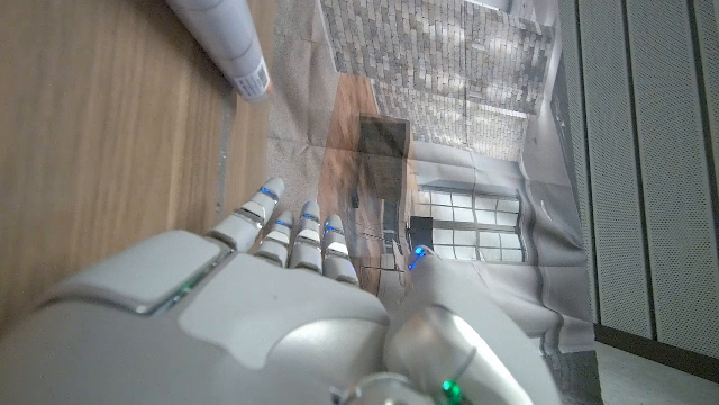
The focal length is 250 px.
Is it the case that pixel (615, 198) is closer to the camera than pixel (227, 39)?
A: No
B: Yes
A
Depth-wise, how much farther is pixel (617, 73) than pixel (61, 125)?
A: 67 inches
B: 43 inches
B
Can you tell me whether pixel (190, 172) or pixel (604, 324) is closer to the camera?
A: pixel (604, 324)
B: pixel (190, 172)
B
